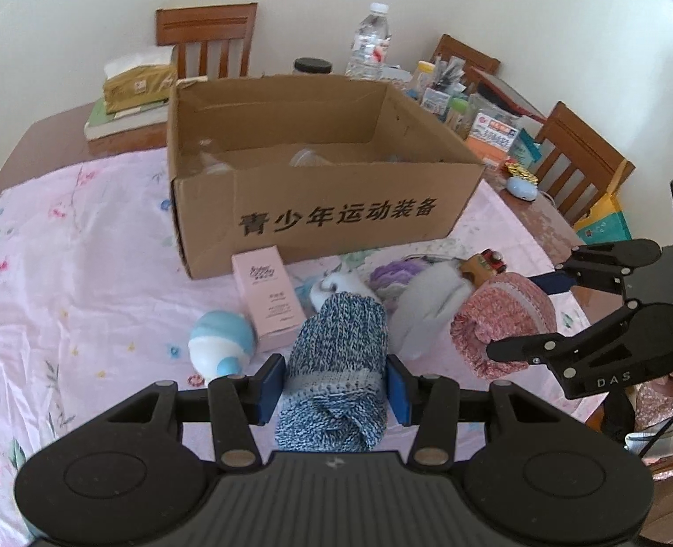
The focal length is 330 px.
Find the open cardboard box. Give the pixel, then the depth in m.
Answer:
(320,207), 0.259 m

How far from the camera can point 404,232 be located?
1.081ft

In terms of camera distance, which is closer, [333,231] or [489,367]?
[489,367]

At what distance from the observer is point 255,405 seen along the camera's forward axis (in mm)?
93

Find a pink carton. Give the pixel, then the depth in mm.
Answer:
(268, 296), 239 mm

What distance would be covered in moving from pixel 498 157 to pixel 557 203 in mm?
675

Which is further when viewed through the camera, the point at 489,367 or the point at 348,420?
the point at 489,367

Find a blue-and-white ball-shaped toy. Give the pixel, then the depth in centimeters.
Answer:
(221, 344), 19.6 centimeters

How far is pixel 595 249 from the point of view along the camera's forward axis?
0.205 meters

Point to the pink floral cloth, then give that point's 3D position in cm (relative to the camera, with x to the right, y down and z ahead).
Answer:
(88, 269), at (-23.5, -0.6, 24.6)

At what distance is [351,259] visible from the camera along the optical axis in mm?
319

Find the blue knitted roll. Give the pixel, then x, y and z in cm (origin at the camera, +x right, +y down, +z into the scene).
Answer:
(333, 375), at (-0.1, 4.0, 12.4)

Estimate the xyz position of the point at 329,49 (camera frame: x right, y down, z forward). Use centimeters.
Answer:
(-2.7, -98.0, 118.5)

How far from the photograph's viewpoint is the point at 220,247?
0.252 m

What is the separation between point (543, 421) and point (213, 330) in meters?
0.187

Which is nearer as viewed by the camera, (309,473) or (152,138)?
(309,473)

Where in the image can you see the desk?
(52,129)

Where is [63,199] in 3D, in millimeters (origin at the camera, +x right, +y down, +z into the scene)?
(-334, -94, 290)

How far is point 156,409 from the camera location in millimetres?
73

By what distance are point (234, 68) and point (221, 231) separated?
1.181 m

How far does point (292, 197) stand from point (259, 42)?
1.228 meters

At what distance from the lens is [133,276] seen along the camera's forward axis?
25.5 centimetres

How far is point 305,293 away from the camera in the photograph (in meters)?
0.283
